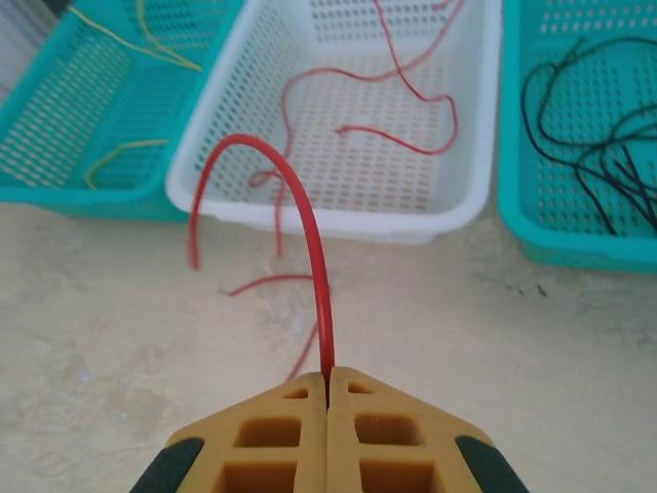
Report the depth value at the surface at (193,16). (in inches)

21.9 inches.

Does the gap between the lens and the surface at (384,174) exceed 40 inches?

No.

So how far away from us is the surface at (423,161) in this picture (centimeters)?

42.1 centimeters.

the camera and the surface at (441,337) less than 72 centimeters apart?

Yes.

